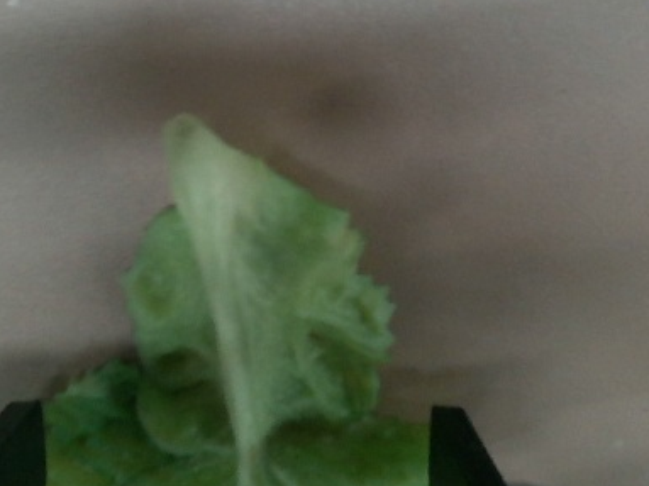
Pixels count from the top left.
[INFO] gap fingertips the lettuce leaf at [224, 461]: 13 millimeters.
